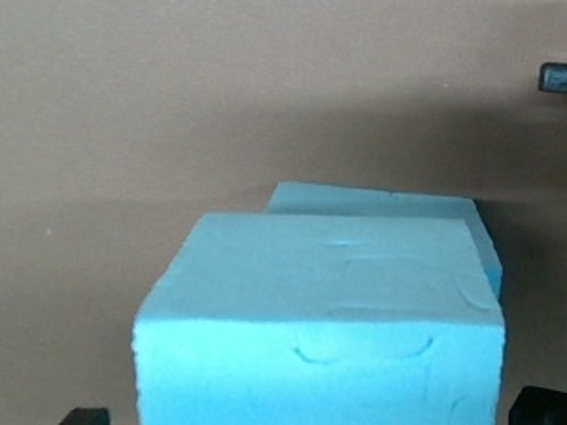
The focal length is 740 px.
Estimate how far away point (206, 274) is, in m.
0.137
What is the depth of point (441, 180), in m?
0.234
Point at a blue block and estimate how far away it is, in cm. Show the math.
Location: (318, 352)
Endpoints: (138, 405), (494, 405)
Span in the image = 494 - 138 = 356 px
Actual span ≈ 6.0 cm
Depth = focal length * actual span / span in the image = 740 * 6.0 / 356 = 12.5 cm
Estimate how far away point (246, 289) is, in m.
0.133
